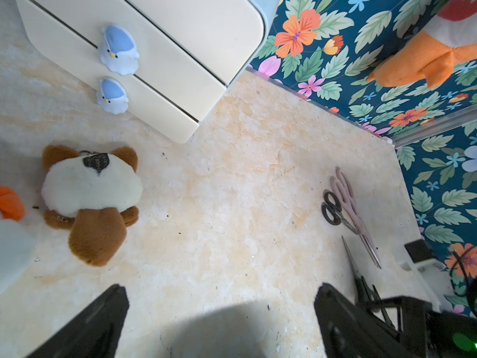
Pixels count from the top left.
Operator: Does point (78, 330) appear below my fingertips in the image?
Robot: Yes.
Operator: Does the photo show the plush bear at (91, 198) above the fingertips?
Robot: Yes.
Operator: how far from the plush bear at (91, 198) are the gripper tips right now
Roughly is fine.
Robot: Roughly 13 centimetres.
